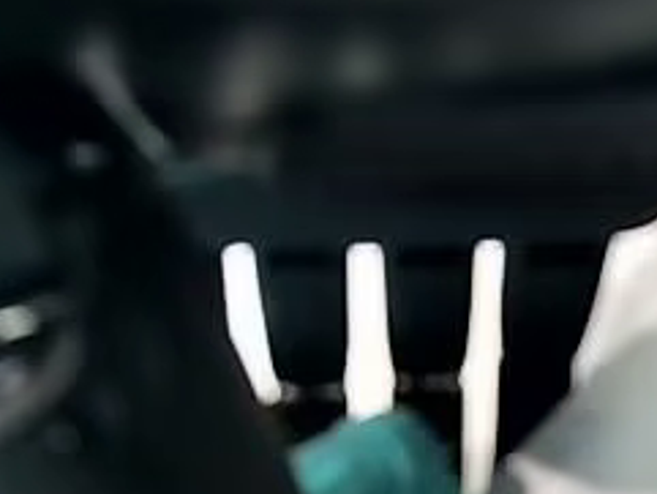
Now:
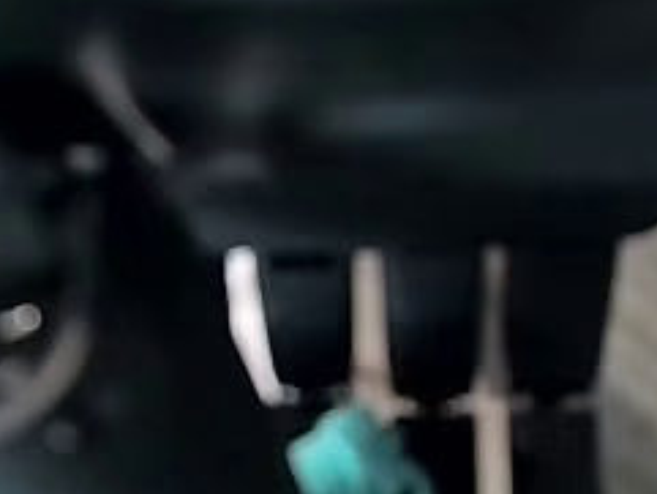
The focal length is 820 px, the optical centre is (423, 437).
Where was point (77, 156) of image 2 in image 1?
on the gripper
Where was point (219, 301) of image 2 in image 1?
on the gripper
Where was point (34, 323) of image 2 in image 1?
on the gripper
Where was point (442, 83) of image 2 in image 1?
on the gripper
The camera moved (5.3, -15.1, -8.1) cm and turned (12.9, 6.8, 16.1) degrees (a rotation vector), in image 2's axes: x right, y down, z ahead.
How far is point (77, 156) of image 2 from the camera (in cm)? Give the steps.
Same point in image 1: it moves with the camera, so can't triangulate
Depth ≈ 5.8 cm
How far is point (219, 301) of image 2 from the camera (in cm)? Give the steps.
Same point in image 1: it moves with the camera, so can't triangulate
Depth ≈ 6.8 cm
